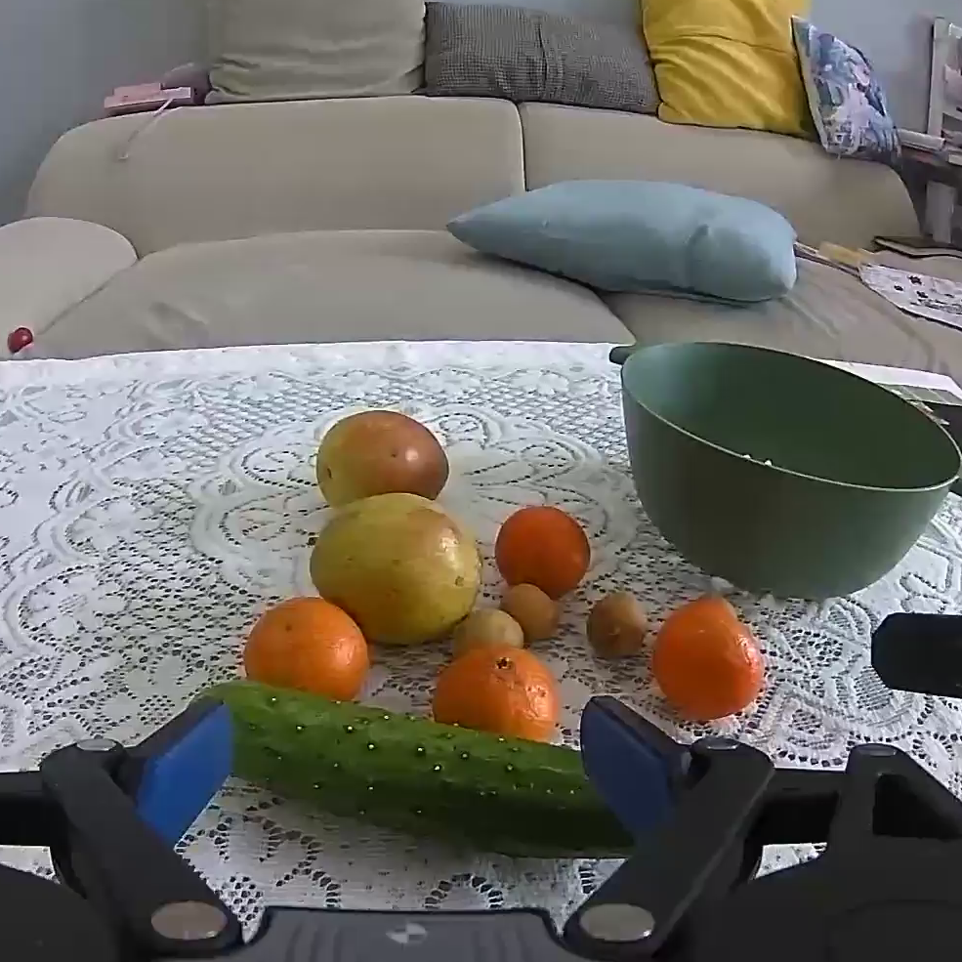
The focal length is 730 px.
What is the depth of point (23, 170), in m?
1.354
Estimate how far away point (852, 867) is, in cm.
6.1
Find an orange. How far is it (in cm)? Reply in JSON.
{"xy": [306, 644], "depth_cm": 25.9}
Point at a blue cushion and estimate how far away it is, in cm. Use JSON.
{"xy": [605, 233], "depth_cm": 82.8}
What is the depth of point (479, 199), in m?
1.260
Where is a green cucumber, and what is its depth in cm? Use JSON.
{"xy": [523, 798], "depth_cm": 20.1}
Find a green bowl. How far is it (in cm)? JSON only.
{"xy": [783, 472], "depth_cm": 27.2}
